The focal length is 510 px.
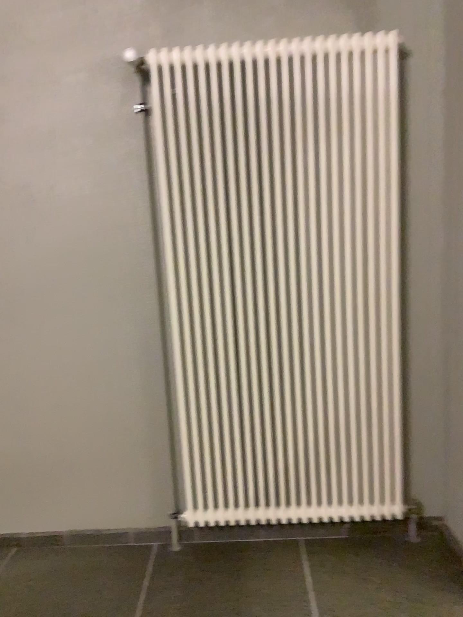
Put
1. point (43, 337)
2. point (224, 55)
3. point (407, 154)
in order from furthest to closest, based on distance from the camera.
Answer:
1. point (43, 337)
2. point (407, 154)
3. point (224, 55)

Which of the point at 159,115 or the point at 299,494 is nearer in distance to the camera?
the point at 159,115

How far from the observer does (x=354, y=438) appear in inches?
87.2

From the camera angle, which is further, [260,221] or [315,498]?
[315,498]

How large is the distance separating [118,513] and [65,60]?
2016 millimetres

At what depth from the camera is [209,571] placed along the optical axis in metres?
2.15

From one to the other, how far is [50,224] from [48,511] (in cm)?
134

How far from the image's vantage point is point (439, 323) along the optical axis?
2.12m

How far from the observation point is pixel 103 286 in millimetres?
2242

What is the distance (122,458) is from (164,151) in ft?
4.53

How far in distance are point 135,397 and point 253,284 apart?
758 millimetres

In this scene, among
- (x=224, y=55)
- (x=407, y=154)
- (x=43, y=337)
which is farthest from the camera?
(x=43, y=337)

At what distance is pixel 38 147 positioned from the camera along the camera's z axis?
2.16 metres

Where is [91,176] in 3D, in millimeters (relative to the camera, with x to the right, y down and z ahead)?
(-588, -533, 2170)

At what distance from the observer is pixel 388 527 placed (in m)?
2.34

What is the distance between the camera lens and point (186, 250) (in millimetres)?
2086

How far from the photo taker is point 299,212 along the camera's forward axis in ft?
6.77

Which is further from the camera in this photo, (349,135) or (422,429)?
(422,429)

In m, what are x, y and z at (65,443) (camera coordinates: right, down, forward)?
(-0.76, 0.65, 2.36)

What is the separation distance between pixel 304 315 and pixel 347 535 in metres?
1.03

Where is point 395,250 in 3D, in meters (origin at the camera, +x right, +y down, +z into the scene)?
(0.67, -0.21, 2.07)

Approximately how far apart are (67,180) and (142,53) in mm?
603

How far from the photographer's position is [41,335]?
2.29m
